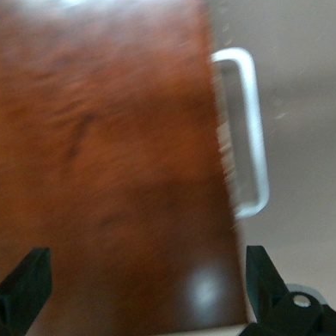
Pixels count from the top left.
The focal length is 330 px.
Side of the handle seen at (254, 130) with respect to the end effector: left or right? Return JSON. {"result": "right"}
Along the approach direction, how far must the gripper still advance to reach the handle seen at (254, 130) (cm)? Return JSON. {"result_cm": 31.3}
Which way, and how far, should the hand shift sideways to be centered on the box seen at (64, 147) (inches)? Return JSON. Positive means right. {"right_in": -2.9}
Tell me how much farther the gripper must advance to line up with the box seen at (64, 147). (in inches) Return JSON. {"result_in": 4.1}
